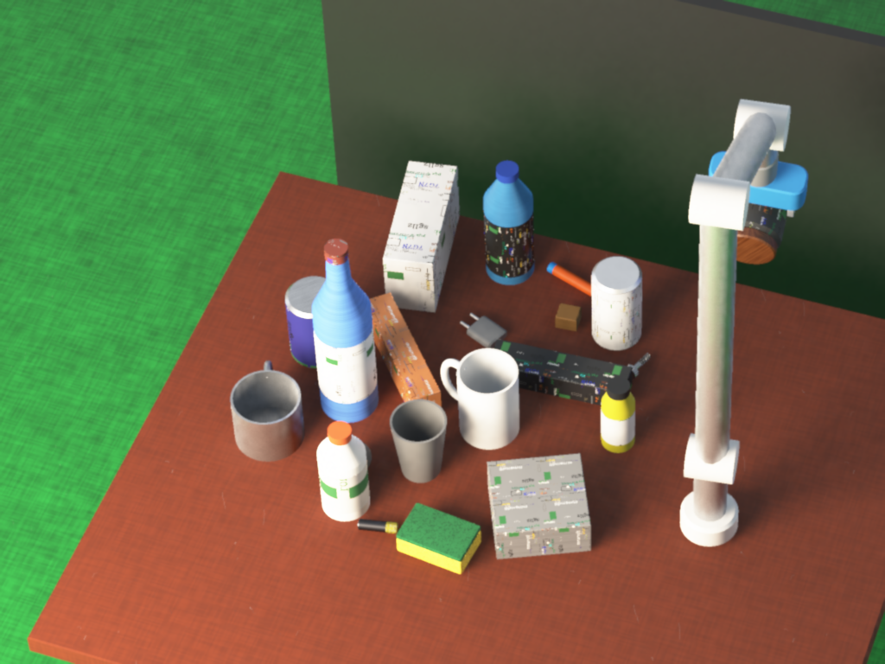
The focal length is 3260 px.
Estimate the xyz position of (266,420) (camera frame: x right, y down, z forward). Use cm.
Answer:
(-23.1, 11.6, 428.3)

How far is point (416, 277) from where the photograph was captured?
435.1 cm

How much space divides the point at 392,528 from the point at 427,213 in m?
0.473

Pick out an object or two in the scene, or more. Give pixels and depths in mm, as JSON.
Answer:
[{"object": "bottle", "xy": [344, 341], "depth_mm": 4156}, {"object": "mug", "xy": [267, 415], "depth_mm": 4289}]

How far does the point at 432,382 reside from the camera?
13.979 ft

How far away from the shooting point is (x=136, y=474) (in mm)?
4238

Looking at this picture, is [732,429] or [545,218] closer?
[732,429]

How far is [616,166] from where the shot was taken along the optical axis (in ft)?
15.242

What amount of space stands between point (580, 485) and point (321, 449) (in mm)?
330

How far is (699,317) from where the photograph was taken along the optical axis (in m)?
3.811

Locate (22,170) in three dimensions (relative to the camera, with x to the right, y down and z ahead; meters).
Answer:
(-0.717, -0.275, 5.572)

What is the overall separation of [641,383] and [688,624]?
1.289 feet

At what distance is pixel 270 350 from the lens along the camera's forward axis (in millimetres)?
4367

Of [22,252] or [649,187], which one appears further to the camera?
[22,252]

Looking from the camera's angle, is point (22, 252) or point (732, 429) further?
point (22, 252)

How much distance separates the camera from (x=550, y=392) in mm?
4294

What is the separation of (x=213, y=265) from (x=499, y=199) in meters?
1.189

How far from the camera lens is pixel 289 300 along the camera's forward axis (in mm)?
4277
